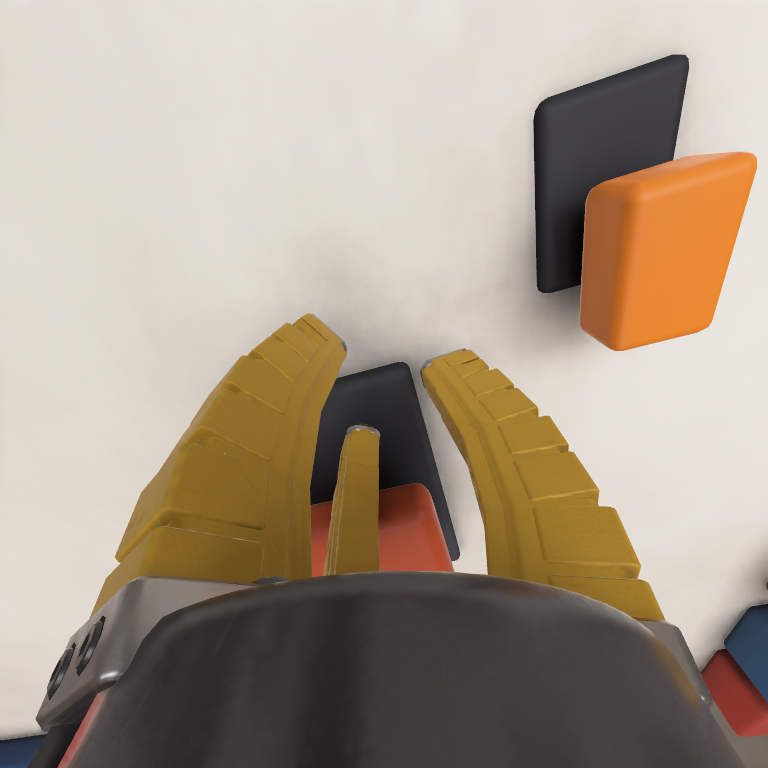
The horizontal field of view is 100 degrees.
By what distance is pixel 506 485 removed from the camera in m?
0.07

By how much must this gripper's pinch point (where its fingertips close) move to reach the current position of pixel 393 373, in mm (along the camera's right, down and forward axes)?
(8, -8, 21)

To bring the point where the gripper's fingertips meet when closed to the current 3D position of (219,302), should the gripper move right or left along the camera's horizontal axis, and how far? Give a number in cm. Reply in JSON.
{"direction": "left", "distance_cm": 7.1}

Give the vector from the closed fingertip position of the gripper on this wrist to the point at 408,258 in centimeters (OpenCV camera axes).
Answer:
(1.4, -5.7, 0.0)

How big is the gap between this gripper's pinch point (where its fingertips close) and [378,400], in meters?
0.03

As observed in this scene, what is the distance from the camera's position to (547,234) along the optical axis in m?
0.13

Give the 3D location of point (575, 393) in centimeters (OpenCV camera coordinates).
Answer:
(10.7, 0.5, 17.7)

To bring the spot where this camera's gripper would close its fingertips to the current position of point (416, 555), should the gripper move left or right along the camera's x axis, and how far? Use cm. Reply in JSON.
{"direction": "right", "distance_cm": 1.9}

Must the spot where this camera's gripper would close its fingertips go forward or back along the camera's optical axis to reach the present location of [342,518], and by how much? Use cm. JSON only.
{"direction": "back", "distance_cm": 2.4}

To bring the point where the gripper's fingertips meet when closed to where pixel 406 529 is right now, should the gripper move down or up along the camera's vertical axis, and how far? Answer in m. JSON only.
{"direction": "down", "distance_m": 0.063}

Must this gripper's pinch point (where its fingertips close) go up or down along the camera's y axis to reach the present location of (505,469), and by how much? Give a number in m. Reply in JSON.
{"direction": "down", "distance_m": 0.017}

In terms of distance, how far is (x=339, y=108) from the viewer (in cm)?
10.9

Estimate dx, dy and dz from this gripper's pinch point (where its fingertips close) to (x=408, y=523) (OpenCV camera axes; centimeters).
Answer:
(1.4, 5.9, 0.7)

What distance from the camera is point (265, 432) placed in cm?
6.2

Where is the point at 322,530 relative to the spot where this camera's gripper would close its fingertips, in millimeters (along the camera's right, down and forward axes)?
(-25, 65, 12)

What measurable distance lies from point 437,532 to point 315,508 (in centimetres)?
6.1

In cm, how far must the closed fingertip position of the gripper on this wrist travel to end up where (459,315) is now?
5.5

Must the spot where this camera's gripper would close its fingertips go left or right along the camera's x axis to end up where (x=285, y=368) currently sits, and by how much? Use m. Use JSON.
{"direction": "left", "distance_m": 0.022}

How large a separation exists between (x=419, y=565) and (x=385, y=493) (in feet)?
0.14

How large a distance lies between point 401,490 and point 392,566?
42 millimetres
